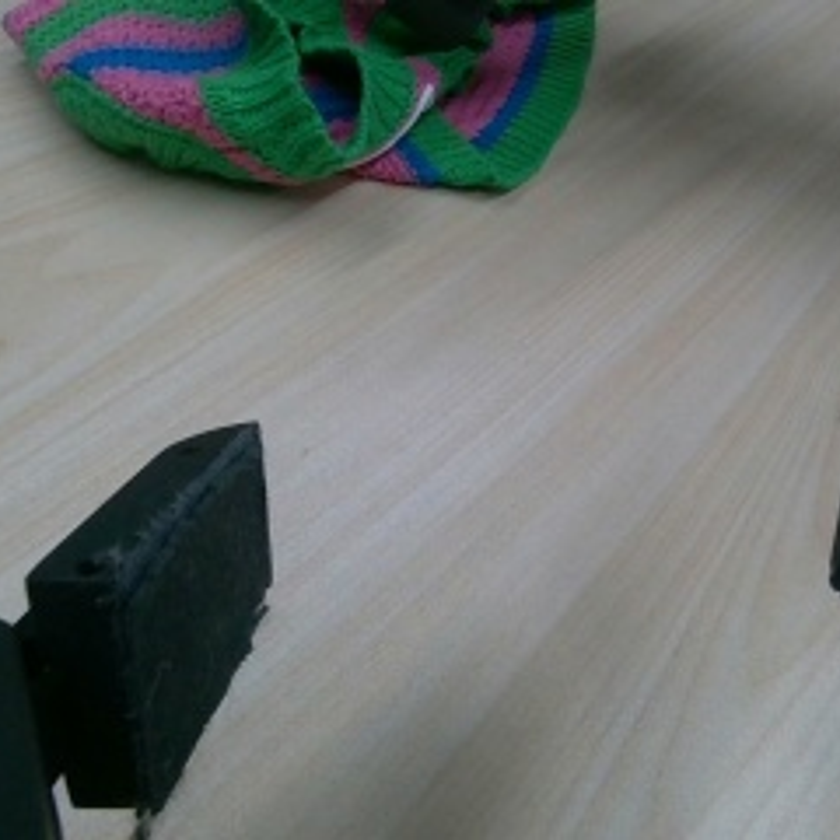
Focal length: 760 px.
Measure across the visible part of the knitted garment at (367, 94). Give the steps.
Real size ≈ 17.1 cm
Endpoints: (54, 94), (579, 94)
Size in the image = 579 − 54 = 525 px
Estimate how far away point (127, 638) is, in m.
0.062
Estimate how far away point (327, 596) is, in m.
0.150
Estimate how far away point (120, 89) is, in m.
0.190
